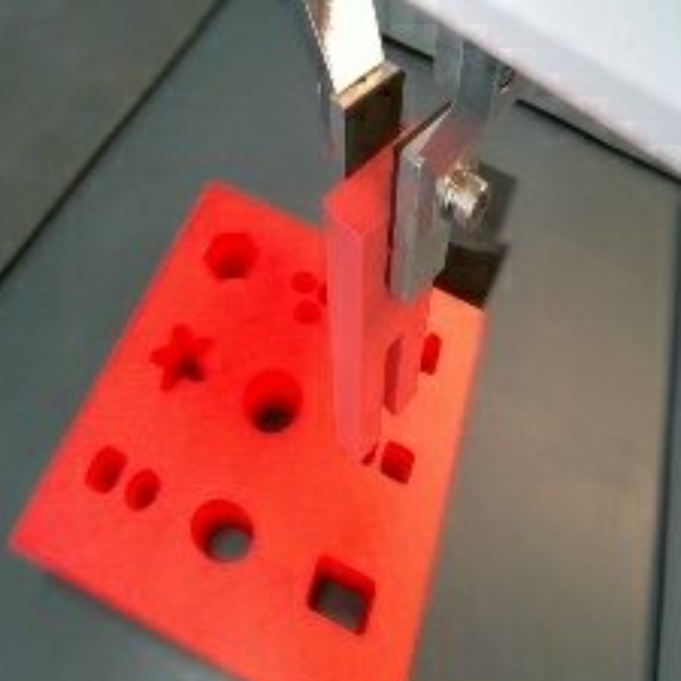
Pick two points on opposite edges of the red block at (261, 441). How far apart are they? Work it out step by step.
Real span ~ 22.4 cm
Opposite edges: (113, 359), (436, 538)
Span in pixels = sqrt((436 - 113)**2 + (538 - 359)**2) = 369 px
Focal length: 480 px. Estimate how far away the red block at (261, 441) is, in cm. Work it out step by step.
Distance from the camera = focal length * real span / span in pixels = 480 * 22.4 / 369 = 29.1 cm
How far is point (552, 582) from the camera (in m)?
0.332
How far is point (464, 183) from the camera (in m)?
0.106
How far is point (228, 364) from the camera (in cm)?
31.8
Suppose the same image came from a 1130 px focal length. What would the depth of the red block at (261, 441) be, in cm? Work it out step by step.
Distance from the camera = focal length * real span / span in pixels = 1130 * 22.4 / 369 = 68.6 cm
